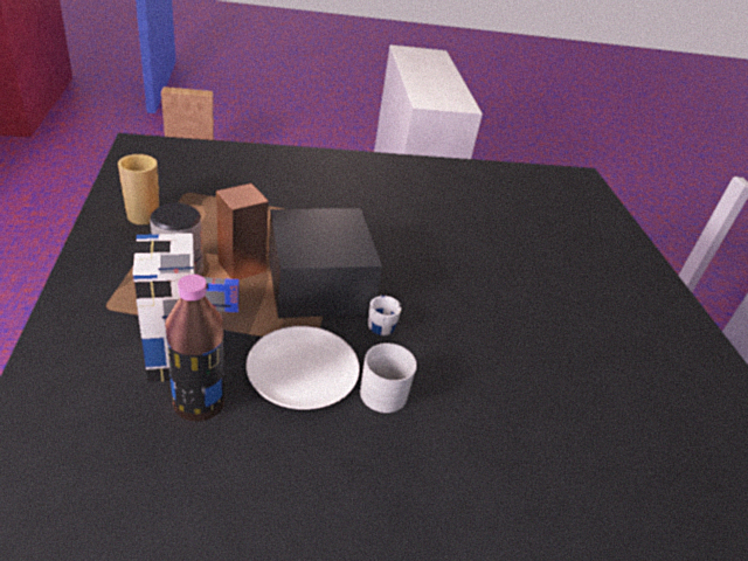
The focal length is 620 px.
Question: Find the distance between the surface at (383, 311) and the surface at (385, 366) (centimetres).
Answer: 13

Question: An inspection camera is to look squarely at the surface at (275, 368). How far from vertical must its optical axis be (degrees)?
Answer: 0

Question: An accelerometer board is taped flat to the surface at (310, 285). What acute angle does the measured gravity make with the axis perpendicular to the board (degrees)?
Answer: 90

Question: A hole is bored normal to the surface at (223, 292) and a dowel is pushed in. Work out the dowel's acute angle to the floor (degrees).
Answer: 0

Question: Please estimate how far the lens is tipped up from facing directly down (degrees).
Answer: 52

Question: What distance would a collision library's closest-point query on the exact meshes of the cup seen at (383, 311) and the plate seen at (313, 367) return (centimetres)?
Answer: 6

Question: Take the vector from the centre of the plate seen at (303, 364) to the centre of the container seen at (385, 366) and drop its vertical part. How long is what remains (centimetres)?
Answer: 12

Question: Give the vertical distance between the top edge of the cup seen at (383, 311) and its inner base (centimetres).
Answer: 4

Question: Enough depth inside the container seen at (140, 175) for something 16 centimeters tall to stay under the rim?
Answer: no

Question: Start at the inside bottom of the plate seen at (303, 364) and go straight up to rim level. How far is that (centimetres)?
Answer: 1

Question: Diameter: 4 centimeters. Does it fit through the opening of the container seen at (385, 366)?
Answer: yes

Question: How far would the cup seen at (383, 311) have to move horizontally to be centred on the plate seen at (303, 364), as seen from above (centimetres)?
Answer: 16

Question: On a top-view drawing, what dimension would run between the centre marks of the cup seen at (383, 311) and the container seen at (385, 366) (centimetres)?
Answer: 14

